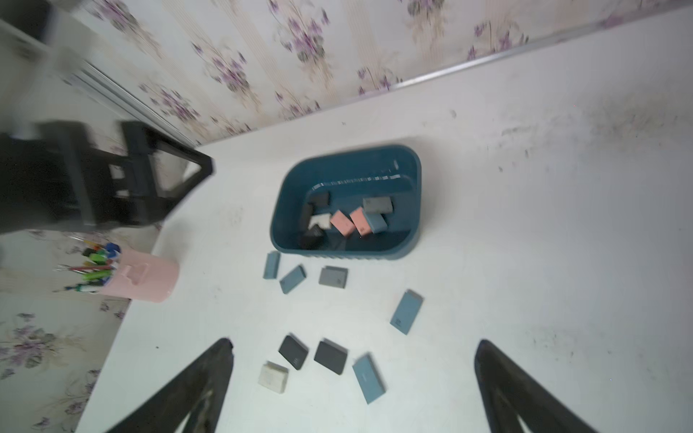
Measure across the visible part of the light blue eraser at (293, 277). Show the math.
Physical size ≈ 4.9 cm
Edge pixels: (281, 288), (303, 270)
Size in pixels = sqrt((303 - 281)^2 + (288 - 270)^2) = 28 px
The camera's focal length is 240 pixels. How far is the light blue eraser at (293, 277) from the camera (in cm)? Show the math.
Depth = focal length * physical size / size in pixels = 240 * 4.9 / 28 = 42.0 cm
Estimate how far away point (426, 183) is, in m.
0.393
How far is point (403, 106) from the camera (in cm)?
48.1
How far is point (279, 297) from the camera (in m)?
0.422
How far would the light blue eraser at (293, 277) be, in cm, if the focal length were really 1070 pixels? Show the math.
Depth = focal length * physical size / size in pixels = 1070 * 4.9 / 28 = 187.2 cm
